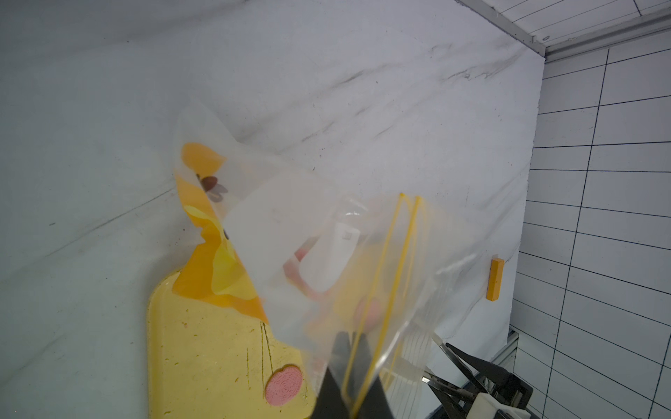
Input: In this image, which is closer: the spot at column 543, row 77 or the spot at column 94, row 231? Format: JSON
Output: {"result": "spot at column 94, row 231"}
Input: In this image, which is closer: the spot at column 504, row 98 or the spot at column 531, row 208? Format: JSON
Output: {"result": "spot at column 504, row 98"}
Input: What's the camera's distance to the spot at column 549, row 322? (in millimeters) Format: JSON
Output: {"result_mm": 624}
